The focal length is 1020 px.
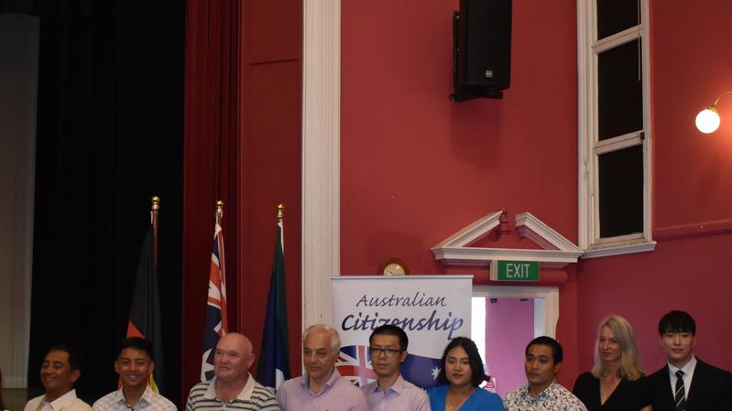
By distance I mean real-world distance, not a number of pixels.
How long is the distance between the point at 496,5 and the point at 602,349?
321cm

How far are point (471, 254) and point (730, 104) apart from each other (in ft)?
6.60

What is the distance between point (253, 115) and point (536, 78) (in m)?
2.18

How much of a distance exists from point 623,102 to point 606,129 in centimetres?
25

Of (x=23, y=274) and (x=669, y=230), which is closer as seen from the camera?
(x=669, y=230)

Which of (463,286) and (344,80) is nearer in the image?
(463,286)

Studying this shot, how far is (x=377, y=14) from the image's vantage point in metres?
7.34

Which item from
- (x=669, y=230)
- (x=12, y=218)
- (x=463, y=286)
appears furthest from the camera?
(x=12, y=218)

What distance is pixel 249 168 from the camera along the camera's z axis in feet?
24.0

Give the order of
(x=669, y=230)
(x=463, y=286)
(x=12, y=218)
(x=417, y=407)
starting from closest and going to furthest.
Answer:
(x=417, y=407) → (x=463, y=286) → (x=669, y=230) → (x=12, y=218)

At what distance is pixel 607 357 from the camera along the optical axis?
190 inches

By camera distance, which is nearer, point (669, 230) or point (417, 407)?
point (417, 407)

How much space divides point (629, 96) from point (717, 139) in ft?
3.19

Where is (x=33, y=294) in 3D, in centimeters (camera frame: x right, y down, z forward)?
(-404, 108, 1245)

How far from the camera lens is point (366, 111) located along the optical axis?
23.7 feet

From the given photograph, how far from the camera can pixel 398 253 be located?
716cm

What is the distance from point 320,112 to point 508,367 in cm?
248

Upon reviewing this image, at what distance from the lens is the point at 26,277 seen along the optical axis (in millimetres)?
13307

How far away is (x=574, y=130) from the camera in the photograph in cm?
787

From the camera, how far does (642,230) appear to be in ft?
23.9

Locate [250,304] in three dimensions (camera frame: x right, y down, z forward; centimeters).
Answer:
(-80, 69, 711)

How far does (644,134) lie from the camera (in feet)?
23.8

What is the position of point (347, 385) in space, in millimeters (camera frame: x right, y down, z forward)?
(-83, 822, 4633)
